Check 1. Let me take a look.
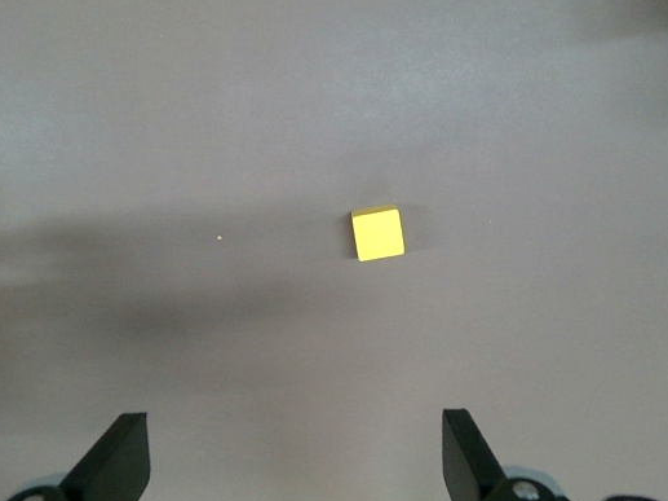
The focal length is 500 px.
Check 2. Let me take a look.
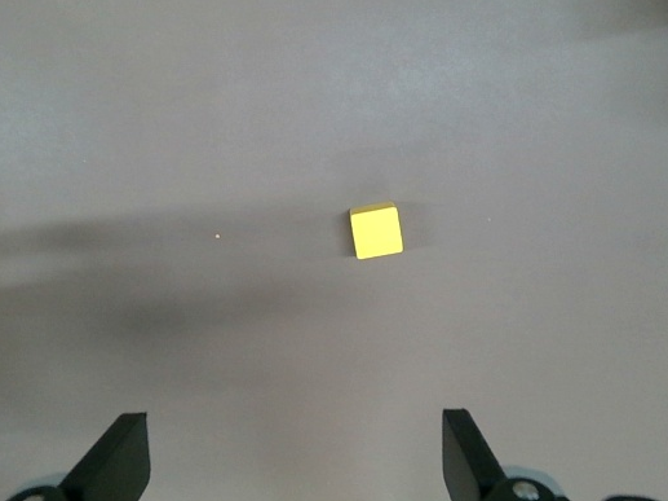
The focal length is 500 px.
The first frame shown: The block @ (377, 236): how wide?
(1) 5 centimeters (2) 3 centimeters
1
